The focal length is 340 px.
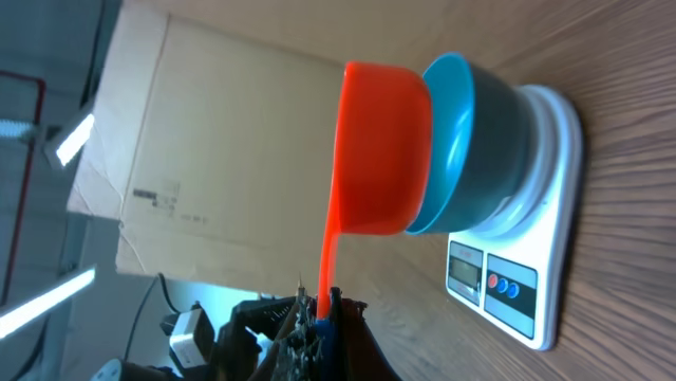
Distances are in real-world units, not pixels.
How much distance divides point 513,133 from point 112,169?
112.7cm

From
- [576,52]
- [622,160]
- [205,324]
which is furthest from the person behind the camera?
[205,324]

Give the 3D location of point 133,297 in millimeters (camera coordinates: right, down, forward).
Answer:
(-2007, 1083, 3387)

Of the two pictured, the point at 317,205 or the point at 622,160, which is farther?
the point at 317,205

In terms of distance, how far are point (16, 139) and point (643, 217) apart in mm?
3853

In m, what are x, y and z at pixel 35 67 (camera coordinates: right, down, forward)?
(-2.375, -0.962, 2.693)

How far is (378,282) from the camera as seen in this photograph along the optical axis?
2.210 feet

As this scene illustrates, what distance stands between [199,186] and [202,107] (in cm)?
24.4

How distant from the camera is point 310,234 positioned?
1125 mm

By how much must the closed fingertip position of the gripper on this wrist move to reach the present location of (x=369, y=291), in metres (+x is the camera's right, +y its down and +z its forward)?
(0.071, 0.180, 0.626)

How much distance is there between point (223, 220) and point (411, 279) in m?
0.746

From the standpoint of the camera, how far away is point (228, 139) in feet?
3.442

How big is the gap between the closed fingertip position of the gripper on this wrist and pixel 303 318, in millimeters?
20

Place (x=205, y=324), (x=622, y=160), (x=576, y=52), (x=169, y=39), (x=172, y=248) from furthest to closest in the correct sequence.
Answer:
1. (x=172, y=248)
2. (x=169, y=39)
3. (x=205, y=324)
4. (x=576, y=52)
5. (x=622, y=160)

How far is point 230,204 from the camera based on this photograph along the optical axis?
3.584ft

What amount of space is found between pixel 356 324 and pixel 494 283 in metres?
0.285

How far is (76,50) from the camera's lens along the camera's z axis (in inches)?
105.85

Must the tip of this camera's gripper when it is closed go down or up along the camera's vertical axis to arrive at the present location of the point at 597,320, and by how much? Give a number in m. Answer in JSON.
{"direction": "down", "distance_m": 0.055}

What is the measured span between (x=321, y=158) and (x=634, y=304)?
0.921 m

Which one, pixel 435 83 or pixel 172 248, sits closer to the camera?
pixel 435 83

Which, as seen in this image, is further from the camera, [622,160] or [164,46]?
[164,46]

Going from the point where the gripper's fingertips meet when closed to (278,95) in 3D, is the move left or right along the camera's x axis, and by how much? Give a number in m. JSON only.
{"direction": "left", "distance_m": 0.172}

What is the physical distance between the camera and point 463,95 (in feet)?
1.143

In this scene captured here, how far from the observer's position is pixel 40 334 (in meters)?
3.383

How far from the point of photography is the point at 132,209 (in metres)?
1.069

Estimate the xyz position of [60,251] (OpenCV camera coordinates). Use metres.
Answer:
(-2.533, 0.575, 3.134)

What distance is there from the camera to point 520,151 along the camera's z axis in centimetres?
26.0
